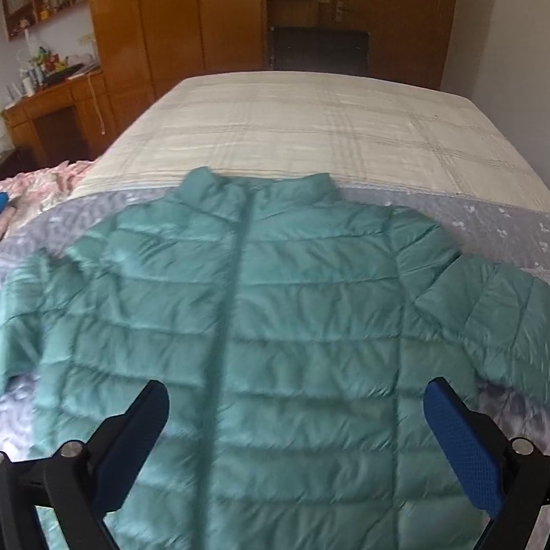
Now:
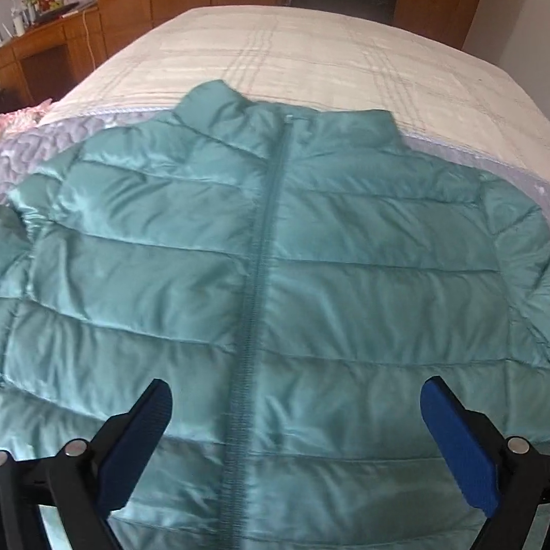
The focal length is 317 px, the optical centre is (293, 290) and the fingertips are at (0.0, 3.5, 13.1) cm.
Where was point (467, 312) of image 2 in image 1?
[365, 305]
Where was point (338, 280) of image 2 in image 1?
[276, 293]
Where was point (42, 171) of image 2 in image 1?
[90, 234]
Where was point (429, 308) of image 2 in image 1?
[336, 305]
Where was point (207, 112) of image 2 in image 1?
[198, 192]
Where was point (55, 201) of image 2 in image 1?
[103, 255]
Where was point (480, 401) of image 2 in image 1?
[374, 364]
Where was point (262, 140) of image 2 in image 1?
[235, 208]
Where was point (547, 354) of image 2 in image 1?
[439, 330]
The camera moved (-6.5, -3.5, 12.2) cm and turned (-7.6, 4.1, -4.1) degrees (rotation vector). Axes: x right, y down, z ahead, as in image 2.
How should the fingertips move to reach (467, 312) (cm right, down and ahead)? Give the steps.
In image 1: (365, 305)
Lens distortion: too large to triangulate
Depth ≈ 18.4 cm
Right of the camera ≈ 11.3 cm
Down from the camera ≈ 1.4 cm
Offset = (right, down, depth) - fingertips = (11.3, 1.4, 18.4) - (0.0, 3.5, 13.1) = (11.3, -2.1, 5.3) cm
Is that point where the fingertips would close? no
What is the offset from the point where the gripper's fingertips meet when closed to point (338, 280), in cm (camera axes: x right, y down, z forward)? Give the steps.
In image 1: (276, 293)
Lens distortion: small
With the camera's turn undone = (276, 293) rotated by (7.6, -4.1, 4.1) degrees = (254, 249)
Shift in x = 254 - 338 = -84 px
Pixels from centre = 254 - 293 = -39 px
Depth = (focal length × move right - pixels from centre × move ahead) / shift = (317 × (-6.5) - (-39) × 12.2) / (-84) = (-2060.5 - (-475.8)) / (-84) = -1584.7 / (-84) = 18.9 cm
Right of the camera = (x - centre x) × depth / focal length = (338 - 293) × 18.9 / 317 = 2.7 cm
Down from the camera = (y - centre y) × depth / focal length = (280 - 290) × 18.9 / 317 = -0.6 cm
Offset = (right, down, depth) - fingertips = (2.7, -0.6, 18.9) - (0.0, 3.5, 13.1) = (2.7, -4.1, 5.8) cm
Is that point where the fingertips would close? no
